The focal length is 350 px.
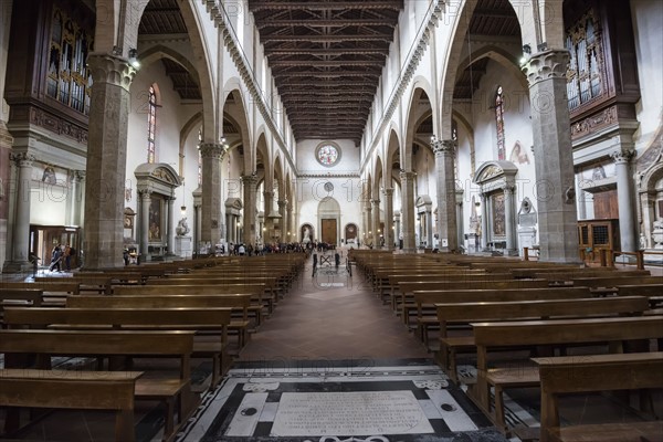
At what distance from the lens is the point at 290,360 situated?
335 cm

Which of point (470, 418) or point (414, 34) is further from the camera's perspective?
point (414, 34)

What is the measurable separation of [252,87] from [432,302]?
1796cm

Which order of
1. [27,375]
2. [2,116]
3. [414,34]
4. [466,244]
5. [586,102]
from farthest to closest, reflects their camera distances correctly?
[466,244]
[414,34]
[586,102]
[2,116]
[27,375]

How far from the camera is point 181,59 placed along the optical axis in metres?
15.1

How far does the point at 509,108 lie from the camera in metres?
16.9

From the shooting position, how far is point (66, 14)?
1206 cm

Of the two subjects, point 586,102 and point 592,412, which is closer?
point 592,412

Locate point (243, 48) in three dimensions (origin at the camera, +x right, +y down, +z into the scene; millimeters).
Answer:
(-4323, -8509, 17047)

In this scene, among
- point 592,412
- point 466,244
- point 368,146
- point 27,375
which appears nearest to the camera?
point 27,375

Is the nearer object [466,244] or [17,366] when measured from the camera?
[17,366]

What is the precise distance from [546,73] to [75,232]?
15034 millimetres

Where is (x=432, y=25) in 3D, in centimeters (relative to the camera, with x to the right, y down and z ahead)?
(405, -781, 1387)

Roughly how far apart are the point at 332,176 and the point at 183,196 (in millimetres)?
20830

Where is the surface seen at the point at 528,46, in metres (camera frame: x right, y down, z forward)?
(4.16, -3.67, 7.30)

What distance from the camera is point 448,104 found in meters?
13.3

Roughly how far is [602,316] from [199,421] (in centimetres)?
352

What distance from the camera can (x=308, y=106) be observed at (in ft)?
102

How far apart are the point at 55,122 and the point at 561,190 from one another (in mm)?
14843

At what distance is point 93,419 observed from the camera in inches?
86.0

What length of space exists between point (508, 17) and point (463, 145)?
8.98 m

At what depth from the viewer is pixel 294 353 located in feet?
11.8

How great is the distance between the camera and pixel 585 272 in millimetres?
5133
